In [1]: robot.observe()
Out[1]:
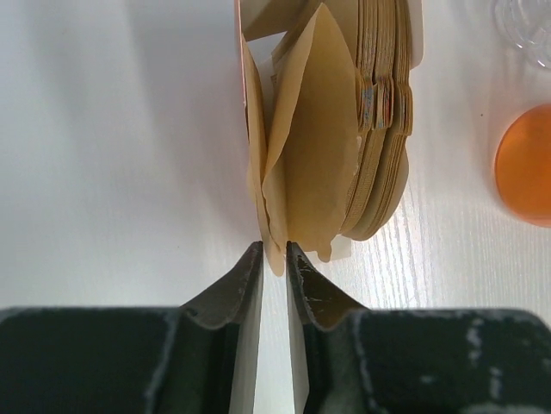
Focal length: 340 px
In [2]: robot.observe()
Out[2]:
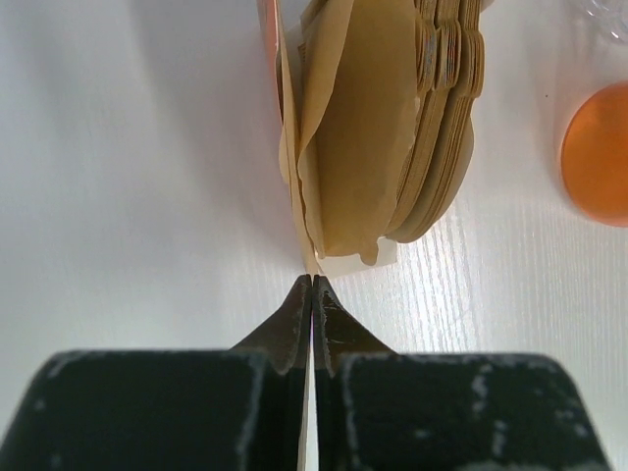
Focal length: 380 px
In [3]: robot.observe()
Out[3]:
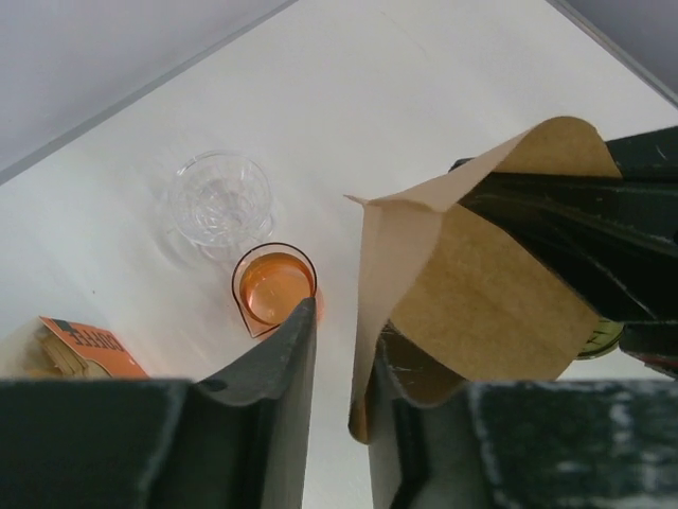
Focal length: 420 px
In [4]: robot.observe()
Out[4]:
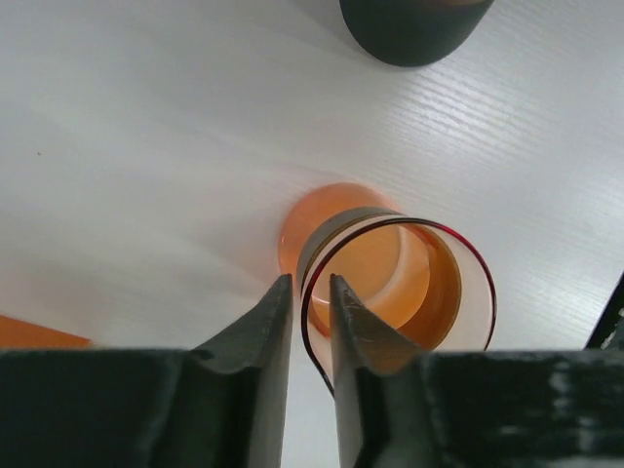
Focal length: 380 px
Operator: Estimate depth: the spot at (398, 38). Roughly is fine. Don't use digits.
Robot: Twenty-two centimetres
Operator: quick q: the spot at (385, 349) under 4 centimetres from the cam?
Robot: No
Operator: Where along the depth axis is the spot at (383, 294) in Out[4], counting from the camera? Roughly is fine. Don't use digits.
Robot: Twenty-five centimetres
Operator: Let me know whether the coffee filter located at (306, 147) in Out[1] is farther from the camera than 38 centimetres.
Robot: No
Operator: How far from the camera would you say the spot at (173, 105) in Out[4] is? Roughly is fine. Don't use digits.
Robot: Twenty-four centimetres
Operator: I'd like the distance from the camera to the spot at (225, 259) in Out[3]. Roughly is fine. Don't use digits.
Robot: Forty-eight centimetres
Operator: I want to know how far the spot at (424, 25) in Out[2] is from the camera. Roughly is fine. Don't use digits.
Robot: Eleven centimetres
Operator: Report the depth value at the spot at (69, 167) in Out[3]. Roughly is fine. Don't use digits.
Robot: Fifty centimetres
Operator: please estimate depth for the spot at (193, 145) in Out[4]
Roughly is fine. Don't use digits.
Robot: Twenty-four centimetres
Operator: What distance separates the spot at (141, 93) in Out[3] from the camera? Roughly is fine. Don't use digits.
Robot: Fifty-four centimetres
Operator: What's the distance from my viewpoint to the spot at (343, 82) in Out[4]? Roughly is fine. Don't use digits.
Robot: Twenty-five centimetres
